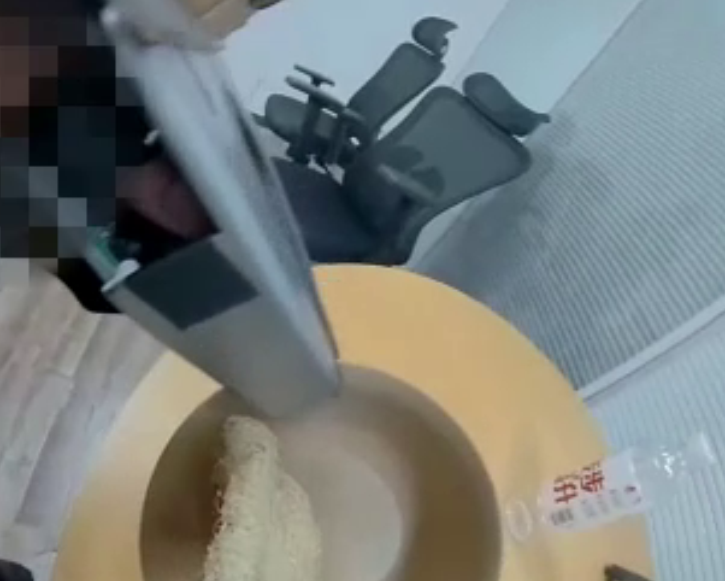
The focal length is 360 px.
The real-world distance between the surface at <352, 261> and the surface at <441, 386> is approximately 2.7 ft.
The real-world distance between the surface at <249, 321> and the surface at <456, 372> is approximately 1.5 ft.
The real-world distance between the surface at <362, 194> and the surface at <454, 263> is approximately 2.0 ft.
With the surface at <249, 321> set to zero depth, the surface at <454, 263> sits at 5.5 ft.
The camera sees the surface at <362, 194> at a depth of 4.6 ft.
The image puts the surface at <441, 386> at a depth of 1.5 ft.
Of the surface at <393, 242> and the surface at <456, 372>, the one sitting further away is the surface at <393, 242>.
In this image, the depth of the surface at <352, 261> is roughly 4.1 ft.
